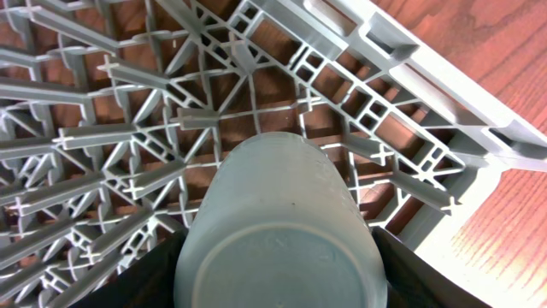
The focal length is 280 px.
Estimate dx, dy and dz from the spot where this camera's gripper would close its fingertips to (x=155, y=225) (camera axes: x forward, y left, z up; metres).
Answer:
(0.155, 0.104, -0.031)

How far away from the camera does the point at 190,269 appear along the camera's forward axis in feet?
0.249

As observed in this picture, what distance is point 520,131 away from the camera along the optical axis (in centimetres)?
15.3

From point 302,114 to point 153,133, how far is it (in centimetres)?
13.0

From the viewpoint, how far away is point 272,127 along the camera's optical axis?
246mm

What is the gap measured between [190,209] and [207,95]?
0.099 meters

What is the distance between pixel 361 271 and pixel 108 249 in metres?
0.173

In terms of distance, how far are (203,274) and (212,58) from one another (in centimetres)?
20.0

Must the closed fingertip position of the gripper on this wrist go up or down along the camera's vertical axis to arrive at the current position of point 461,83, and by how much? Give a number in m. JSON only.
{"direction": "up", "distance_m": 0.071}

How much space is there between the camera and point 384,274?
82 mm

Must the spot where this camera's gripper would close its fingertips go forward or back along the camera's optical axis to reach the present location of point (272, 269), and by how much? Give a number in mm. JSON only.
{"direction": "back", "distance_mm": 22}

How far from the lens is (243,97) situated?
242mm

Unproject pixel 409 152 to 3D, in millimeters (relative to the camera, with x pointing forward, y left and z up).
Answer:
(248, -125, 0)

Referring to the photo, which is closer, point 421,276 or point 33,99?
point 421,276

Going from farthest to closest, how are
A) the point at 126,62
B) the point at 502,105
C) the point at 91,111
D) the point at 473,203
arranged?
the point at 91,111 → the point at 473,203 → the point at 126,62 → the point at 502,105

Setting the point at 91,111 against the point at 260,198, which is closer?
the point at 260,198

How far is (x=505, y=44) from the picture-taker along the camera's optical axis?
23.5 centimetres

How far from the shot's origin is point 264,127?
0.809 ft

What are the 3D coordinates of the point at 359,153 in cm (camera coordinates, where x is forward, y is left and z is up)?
(18.5, -5.9, -0.1)

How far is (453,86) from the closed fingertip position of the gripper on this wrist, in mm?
130

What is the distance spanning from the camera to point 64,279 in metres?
0.259

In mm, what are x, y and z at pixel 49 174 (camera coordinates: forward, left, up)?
(241, 194, -19)

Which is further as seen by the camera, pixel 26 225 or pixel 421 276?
pixel 26 225

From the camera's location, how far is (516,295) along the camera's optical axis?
0.260 m

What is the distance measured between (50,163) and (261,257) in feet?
0.887

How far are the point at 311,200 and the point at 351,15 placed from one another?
0.116 metres

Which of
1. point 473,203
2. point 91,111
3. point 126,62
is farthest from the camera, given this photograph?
point 91,111
